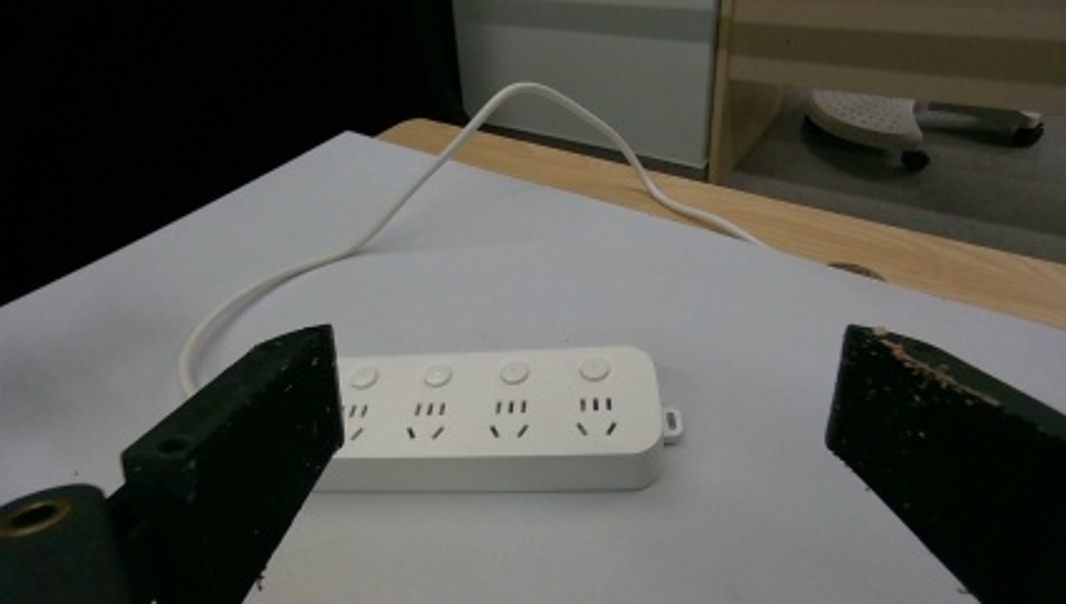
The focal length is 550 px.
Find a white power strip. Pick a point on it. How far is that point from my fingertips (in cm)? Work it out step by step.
Where the fingertips would meet: pixel (575, 333), depth ~ 11.2 cm
White power strip: pixel (519, 421), depth ~ 26.7 cm
Forward = object depth - fingertip depth = 26.7 - 11.2 = 15.5 cm
Right of the fingertips ~ -1.5 cm
Down from the fingertips ~ 5.2 cm
Distance = sqrt(forward**2 + right**2 + down**2) = sqrt(15.5**2 + (-1.5)**2 + 5.2**2) = 16.4 cm
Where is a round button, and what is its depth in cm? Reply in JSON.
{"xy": [516, 371], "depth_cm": 29.0}
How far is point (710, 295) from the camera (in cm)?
36.3
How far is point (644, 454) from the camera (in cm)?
24.7
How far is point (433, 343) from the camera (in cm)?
36.2
